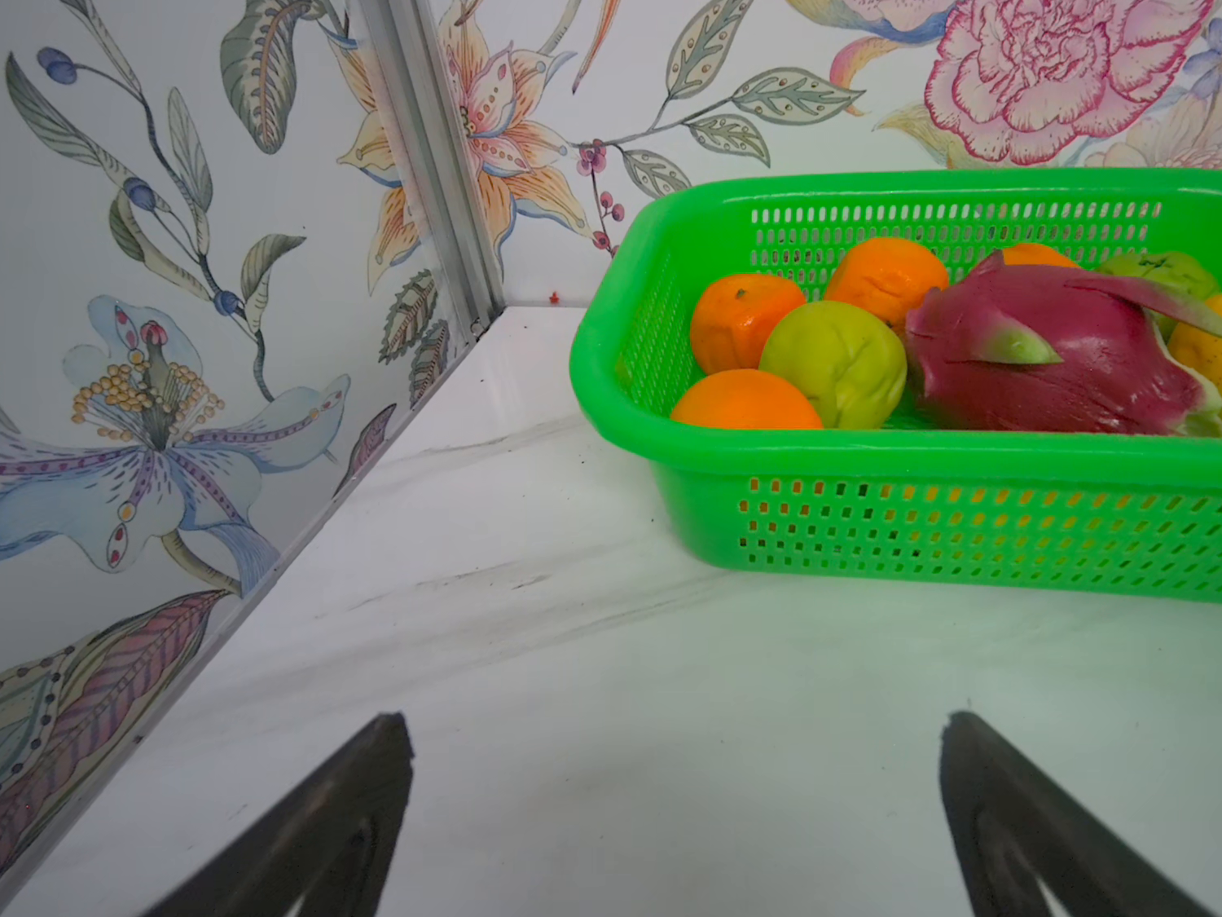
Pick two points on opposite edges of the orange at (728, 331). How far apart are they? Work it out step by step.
Real size ≈ 6.8 cm
Edges: (702, 369), (769, 276)
Apparent size = √((769 − 702)² + (369 − 276)²) = 115 px
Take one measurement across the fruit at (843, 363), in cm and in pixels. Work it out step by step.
Real size ≈ 6.9 cm
Edges: (787, 313), (893, 408)
Apparent size = √((893 − 787)² + (408 − 313)²) = 142 px
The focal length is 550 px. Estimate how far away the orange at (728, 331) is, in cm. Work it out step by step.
Depth = focal length × real size / apparent size = 550 × 6.8 / 115 = 32.5 cm
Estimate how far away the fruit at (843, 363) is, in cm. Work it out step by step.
Depth = focal length × real size / apparent size = 550 × 6.9 / 142 = 26.7 cm
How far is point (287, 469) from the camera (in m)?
0.339
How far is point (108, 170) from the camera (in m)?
0.243
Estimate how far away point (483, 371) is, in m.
0.395
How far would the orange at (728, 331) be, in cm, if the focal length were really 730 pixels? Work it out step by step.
Depth = focal length × real size / apparent size = 730 × 6.8 / 115 = 43.2 cm
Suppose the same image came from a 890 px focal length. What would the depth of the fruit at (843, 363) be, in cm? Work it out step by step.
Depth = focal length × real size / apparent size = 890 × 6.9 / 142 = 43.2 cm
